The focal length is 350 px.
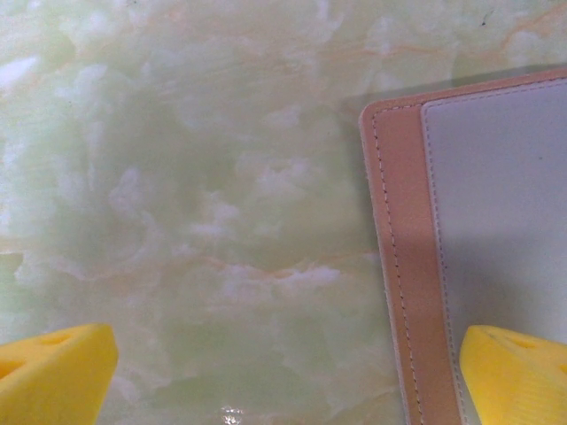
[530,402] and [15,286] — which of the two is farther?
[15,286]

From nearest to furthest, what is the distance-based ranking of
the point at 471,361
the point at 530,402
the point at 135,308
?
the point at 530,402, the point at 471,361, the point at 135,308

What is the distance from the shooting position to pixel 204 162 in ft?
0.357

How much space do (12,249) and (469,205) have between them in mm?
143

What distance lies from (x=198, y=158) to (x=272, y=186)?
2.5 cm

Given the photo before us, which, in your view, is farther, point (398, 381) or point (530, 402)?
point (398, 381)

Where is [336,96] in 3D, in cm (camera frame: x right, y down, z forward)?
(1.6, -3.5, 10.6)

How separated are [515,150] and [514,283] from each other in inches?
1.43

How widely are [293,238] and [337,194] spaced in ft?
0.061

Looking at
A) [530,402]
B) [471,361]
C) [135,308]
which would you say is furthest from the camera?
[135,308]

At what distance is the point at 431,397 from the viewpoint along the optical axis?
0.319 feet

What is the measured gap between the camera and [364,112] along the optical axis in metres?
0.102

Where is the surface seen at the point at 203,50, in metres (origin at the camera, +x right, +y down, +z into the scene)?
(-0.026, -0.052, 0.111)

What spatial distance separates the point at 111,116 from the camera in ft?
0.372

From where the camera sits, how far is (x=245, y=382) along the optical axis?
0.340 feet

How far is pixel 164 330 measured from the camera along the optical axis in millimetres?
107

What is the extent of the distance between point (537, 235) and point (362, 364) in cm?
6.0

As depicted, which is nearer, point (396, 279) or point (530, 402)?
point (530, 402)

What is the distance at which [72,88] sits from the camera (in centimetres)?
11.6

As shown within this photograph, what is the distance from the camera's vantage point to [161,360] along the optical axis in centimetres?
10.7

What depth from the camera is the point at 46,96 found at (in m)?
0.117

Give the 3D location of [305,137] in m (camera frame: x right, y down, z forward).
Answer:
(0.007, -0.023, 0.106)

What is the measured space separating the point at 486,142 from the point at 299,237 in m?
0.058
